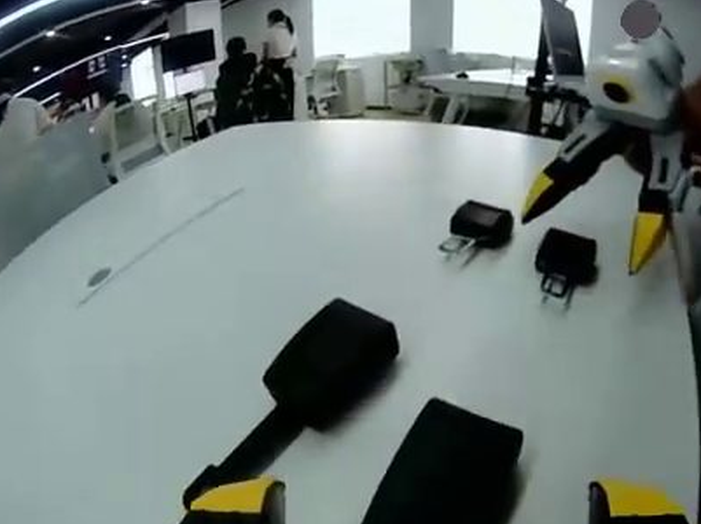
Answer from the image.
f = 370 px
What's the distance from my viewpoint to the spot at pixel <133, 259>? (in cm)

40.4 cm

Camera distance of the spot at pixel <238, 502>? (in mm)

84 mm

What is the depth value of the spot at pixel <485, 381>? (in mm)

197 mm

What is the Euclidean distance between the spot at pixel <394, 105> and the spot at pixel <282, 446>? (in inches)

199.0 in

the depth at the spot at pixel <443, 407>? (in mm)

155 mm

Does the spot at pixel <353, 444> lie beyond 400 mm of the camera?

no

